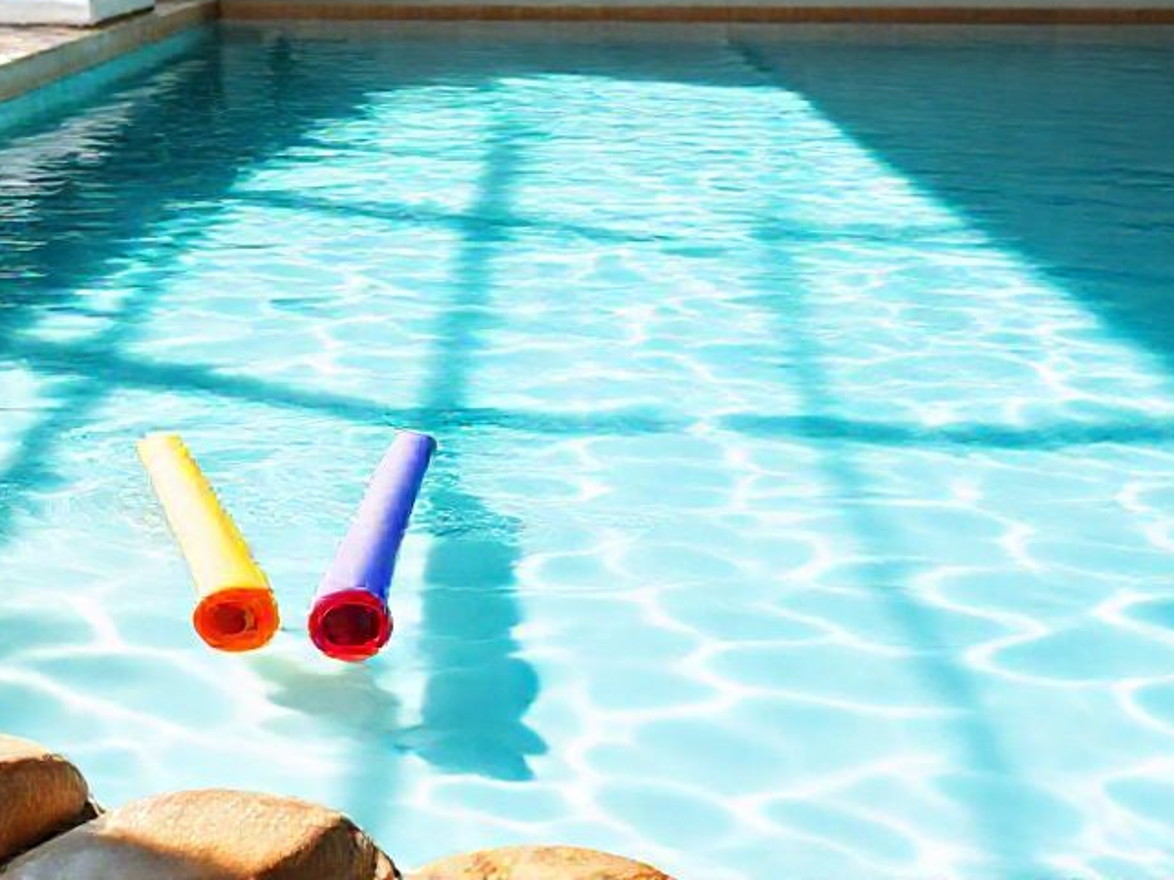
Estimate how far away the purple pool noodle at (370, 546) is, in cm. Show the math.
Edge pixels: (402, 431), (346, 663)
Actual size: about 36.7 cm
Size in the image = sqrt((402 - 346)^2 + (663 - 431)^2) = 239 px
Focal length: about 2240 px
Distance from the camera = focal length * actual size / size in the image = 2240 * 36.7 / 239 = 344.0 cm
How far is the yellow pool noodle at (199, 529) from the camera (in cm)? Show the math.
Edge pixels: (172, 432), (243, 653)
Actual size: about 36.6 cm
Size in the image = sqrt((243 - 172)^2 + (653 - 432)^2) = 232 px
Distance from the camera = focal length * actual size / size in the image = 2240 * 36.6 / 232 = 353.4 cm
